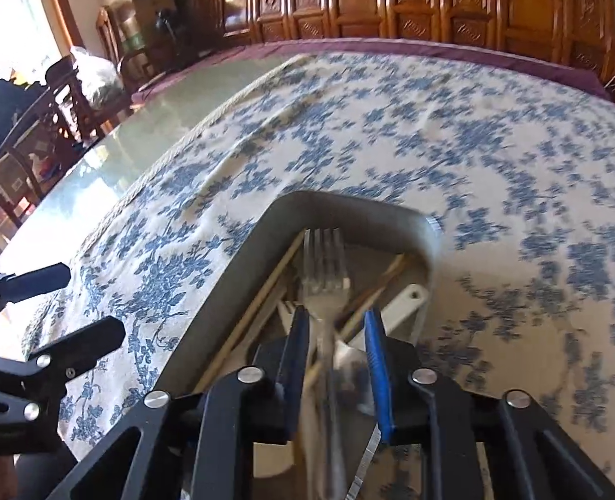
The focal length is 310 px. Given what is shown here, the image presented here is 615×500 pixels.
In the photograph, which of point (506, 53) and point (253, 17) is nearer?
point (506, 53)

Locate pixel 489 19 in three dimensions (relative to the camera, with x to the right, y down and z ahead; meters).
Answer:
(0.643, -0.847, 0.747)

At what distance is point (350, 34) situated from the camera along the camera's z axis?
42.62 inches

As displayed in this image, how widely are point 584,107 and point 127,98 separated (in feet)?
6.301

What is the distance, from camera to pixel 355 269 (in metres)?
0.232

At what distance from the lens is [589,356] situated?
14.0cm

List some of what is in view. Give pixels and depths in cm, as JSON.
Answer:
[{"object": "fork", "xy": [324, 274], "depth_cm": 20.8}, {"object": "tray", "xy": [249, 264], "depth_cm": 21.0}]

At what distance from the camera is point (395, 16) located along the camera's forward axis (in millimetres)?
938

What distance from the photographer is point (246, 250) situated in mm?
206

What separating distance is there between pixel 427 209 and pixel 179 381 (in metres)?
0.236

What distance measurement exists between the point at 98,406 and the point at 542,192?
18.24 inches

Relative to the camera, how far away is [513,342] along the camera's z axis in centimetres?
16.8

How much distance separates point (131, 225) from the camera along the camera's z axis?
34.3 cm

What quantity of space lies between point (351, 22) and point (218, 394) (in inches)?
55.44

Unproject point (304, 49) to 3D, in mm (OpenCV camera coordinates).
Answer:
(-29, -806, 1062)

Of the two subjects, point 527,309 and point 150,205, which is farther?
point 150,205

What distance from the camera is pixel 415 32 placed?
939 mm
